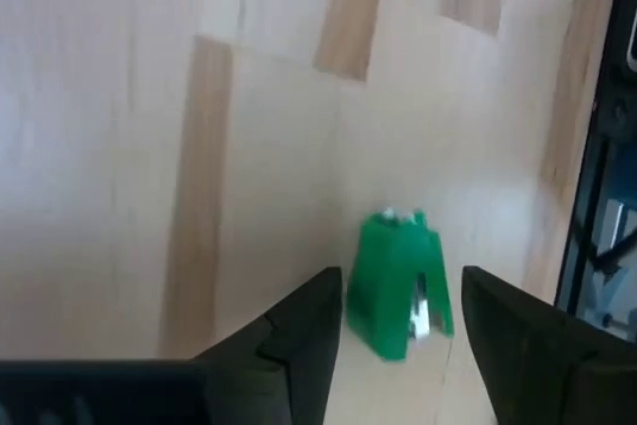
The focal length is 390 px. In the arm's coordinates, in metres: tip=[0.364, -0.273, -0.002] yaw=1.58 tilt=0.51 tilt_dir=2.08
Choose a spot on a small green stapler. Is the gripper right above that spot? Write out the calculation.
Small green stapler: pixel (395, 282)
Going straight down, the gripper lands at: (404, 281)
Error right in the image ~ -0.004 m
Error up in the image ~ 0.001 m
Image right, in the arm's axes = (cos(yaw), sin(yaw)) = (cos(1.58), sin(1.58)) = (-0.009, 1.000)
Image up, in the arm's axes = (-sin(yaw), cos(yaw)) = (-1.000, -0.009)
Move = error right * image right + error up * image up = -0.004 * (-0.009, 1.000) + 0.001 * (-1.000, -0.009) = (-0.001, -0.004) m
New position = tip + move = (0.364, -0.273) + (-0.001, -0.004) = (0.363, -0.277) m
Length of the move = sqrt((-0.001)**2 + (-0.004)**2) = 0.004 m
Lined up (within 0.02 m)? 0.004 < 0.02, so yes
